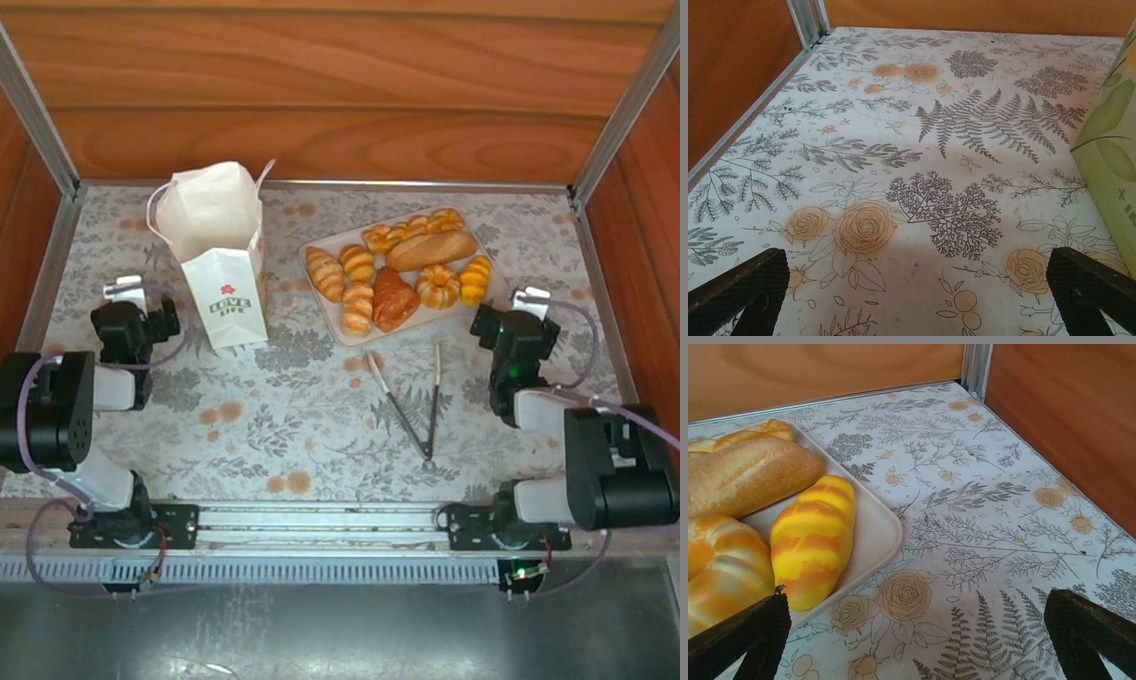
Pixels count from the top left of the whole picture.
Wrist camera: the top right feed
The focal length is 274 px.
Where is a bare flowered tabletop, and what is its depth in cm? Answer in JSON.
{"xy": [898, 140], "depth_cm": 23.7}
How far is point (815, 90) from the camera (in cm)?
29.6
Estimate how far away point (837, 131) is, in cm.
24.9
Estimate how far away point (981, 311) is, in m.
0.146
